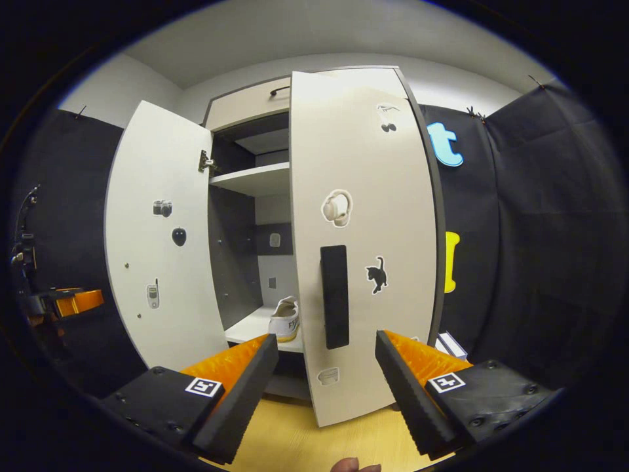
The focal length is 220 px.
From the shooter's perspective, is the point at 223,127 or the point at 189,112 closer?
the point at 223,127

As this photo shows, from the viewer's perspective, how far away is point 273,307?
2.280ft

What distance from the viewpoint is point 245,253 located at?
0.638 meters

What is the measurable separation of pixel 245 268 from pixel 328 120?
528 millimetres

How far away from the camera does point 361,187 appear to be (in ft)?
0.980

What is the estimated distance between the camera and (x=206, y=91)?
3.513 feet

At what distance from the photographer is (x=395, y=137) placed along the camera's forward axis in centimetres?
31.9

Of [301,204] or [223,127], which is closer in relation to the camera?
[301,204]

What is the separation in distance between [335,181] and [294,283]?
1.654 ft

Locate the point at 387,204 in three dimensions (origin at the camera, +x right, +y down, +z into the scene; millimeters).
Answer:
(115, -56, 311)

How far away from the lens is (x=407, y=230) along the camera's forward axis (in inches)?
12.60

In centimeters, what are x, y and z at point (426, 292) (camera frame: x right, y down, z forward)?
(20.2, 11.7, 33.0)

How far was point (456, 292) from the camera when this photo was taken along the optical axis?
806mm

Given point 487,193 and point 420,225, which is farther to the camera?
point 487,193

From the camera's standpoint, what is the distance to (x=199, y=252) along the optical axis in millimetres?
406

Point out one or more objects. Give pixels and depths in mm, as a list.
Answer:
- white box (449, 344): 453 mm

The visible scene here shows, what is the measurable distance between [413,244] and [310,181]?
204mm

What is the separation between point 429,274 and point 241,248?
20.23 inches
